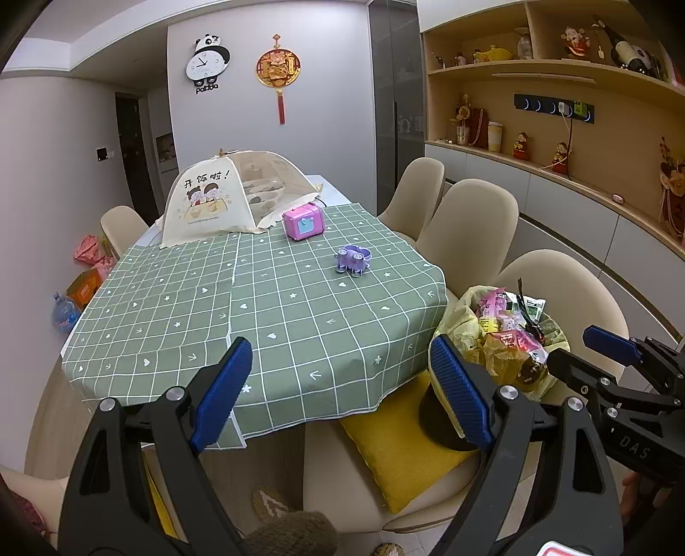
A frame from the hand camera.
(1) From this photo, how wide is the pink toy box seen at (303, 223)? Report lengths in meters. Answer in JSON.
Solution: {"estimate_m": 0.107}
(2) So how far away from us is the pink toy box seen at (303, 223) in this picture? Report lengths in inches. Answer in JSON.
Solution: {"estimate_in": 26.6}
